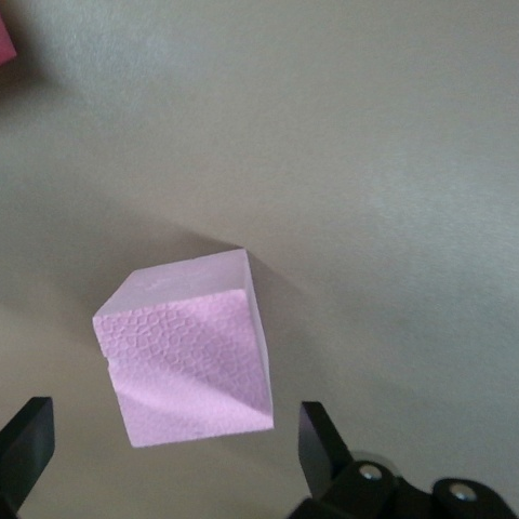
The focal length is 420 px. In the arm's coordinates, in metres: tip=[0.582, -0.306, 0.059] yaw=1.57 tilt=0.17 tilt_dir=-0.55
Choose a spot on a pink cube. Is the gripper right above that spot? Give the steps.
Pink cube: at (185, 362)
Going straight down, the gripper lands at: (178, 418)
Error right in the picture ≈ 0.004 m
Error up in the picture ≈ 0.025 m
Picture right, in the arm's axes = (cos(yaw), sin(yaw)) = (cos(1.57), sin(1.57)) = (0.001, 1.000)
Picture up, in the arm's axes = (-sin(yaw), cos(yaw)) = (-1.000, 0.001)
Move = error right × picture right + error up × picture up = 0.004 × (0.001, 1.000) + 0.025 × (-1.000, 0.001) = (-0.025, 0.004) m
New position = tip + move = (0.582, -0.306) + (-0.025, 0.004) = (0.557, -0.302) m
Distance to move = √((-0.025)² + 0.004²) = 0.025 m
Lined up (within 0.02 m)? 0.025 ≥ 0.02, so no
